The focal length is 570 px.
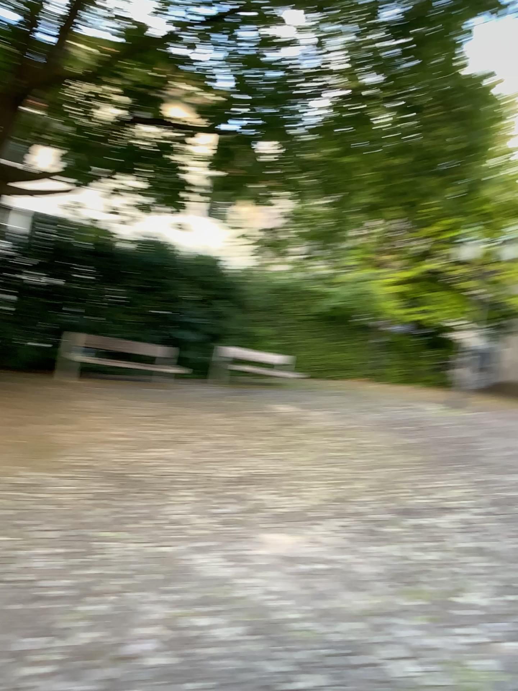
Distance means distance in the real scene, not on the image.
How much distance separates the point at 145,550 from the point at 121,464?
166 centimetres

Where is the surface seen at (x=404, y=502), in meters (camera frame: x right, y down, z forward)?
(1.17, 1.31, 4.56)

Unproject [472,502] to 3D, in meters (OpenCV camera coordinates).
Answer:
(1.79, 1.37, 4.78)

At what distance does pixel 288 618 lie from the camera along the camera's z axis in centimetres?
257

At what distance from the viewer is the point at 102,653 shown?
2.13 m

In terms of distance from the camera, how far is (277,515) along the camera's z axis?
3.94 m

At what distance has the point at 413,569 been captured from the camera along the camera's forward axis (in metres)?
3.31

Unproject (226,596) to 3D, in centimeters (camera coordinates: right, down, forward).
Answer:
(-15, 121, 269)

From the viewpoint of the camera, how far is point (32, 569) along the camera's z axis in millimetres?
2727

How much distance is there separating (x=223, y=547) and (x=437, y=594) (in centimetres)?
117

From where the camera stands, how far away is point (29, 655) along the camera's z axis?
2049 millimetres

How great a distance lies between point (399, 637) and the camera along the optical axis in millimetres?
2525

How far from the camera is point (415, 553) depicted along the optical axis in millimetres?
3570

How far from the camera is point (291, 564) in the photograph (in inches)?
125
